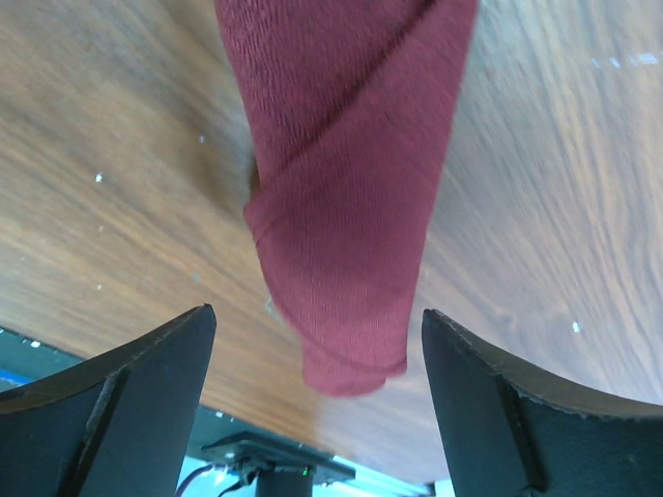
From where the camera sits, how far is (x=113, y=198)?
0.525ft

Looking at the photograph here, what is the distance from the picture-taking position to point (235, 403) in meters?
0.334

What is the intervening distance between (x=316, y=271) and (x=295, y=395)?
0.215m

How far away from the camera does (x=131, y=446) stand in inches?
3.51

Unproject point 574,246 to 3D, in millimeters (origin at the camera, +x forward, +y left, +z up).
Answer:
(180, -106, 2)

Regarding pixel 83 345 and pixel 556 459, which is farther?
pixel 83 345

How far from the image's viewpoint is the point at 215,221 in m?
0.169

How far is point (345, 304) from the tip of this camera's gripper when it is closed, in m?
0.012

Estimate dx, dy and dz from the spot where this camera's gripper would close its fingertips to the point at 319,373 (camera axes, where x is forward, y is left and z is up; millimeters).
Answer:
(56, 1, -37)

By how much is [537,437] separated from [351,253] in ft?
0.248

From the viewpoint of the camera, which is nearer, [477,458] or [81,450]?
[81,450]

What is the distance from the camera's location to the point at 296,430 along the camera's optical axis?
388 millimetres

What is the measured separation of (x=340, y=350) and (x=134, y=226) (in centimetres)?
10.3

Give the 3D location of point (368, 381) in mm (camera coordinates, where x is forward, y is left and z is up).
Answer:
(206, -15, -66)

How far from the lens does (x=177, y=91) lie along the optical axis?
12.6cm

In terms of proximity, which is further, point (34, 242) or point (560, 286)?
point (560, 286)

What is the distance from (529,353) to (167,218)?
0.231 metres

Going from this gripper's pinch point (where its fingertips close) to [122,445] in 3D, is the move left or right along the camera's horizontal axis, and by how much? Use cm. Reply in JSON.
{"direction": "left", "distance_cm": 3.8}

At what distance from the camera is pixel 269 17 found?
0.081 metres

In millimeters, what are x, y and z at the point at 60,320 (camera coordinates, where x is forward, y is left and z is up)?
(233, 162, -40)

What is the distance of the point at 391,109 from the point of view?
0.323 ft

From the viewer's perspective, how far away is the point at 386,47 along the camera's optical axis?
3.51 inches

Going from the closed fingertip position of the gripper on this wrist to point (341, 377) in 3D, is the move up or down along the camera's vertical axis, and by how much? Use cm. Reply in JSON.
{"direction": "down", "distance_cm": 3.8}

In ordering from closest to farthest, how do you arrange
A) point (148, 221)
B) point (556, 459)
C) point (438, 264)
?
point (556, 459)
point (148, 221)
point (438, 264)

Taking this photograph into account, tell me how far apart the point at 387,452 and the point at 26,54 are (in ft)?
1.511

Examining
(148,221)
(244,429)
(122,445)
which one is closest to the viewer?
(122,445)

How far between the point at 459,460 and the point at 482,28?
0.117 meters
